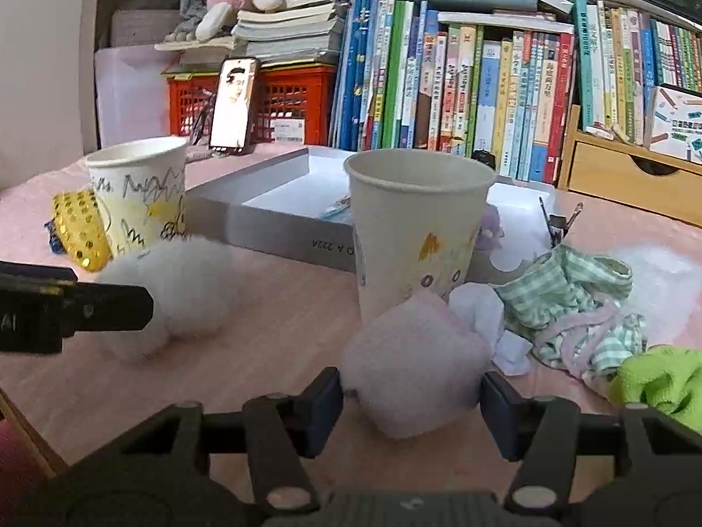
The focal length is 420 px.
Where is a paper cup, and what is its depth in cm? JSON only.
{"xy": [416, 202], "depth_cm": 17.4}
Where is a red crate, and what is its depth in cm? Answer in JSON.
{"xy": [288, 92], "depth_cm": 60.8}
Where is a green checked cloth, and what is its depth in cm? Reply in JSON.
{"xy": [566, 281], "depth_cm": 18.5}
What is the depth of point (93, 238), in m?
0.241
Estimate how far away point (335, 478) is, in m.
0.141
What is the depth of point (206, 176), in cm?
48.0
